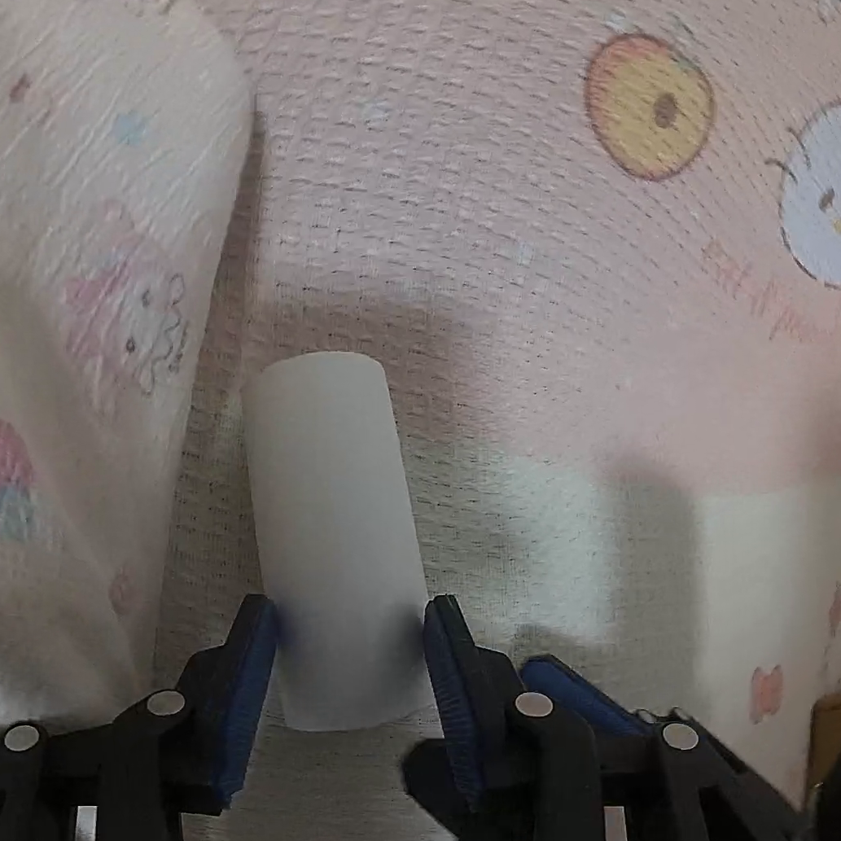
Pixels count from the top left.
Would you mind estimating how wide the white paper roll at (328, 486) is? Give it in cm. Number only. 4.2
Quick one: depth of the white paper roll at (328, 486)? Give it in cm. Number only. 12.5
